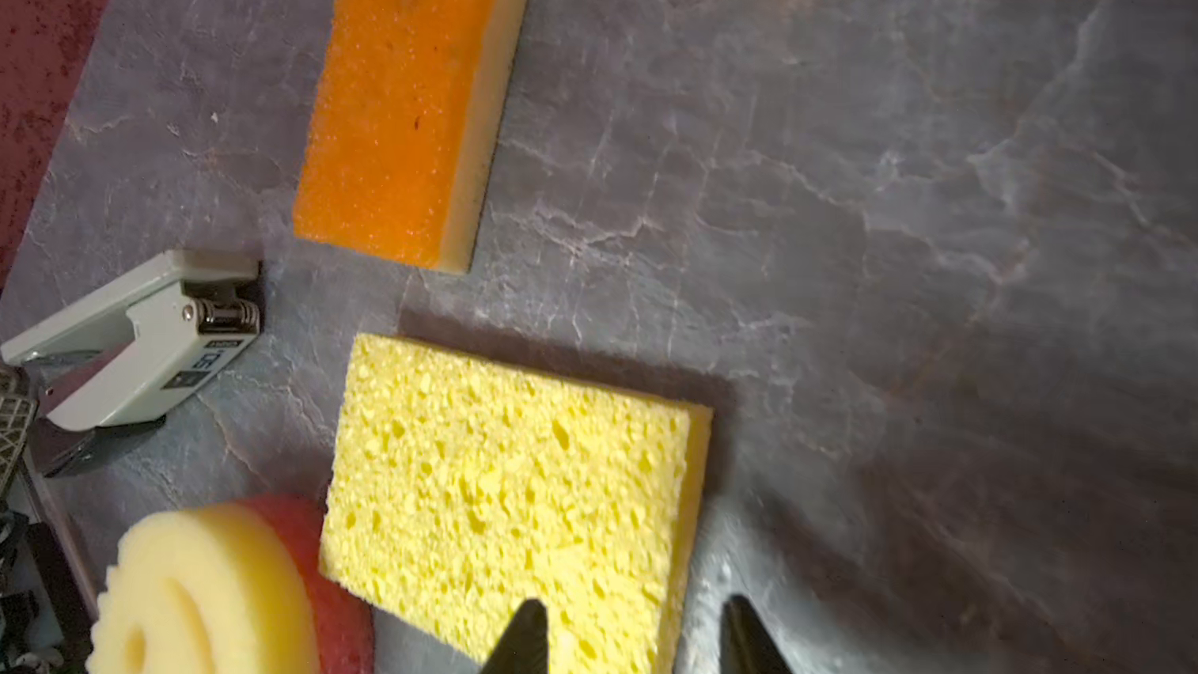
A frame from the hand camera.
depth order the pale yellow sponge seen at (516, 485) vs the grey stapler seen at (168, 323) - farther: the grey stapler
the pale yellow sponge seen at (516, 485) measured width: 0.076 m
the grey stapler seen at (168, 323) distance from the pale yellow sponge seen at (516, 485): 0.168 m
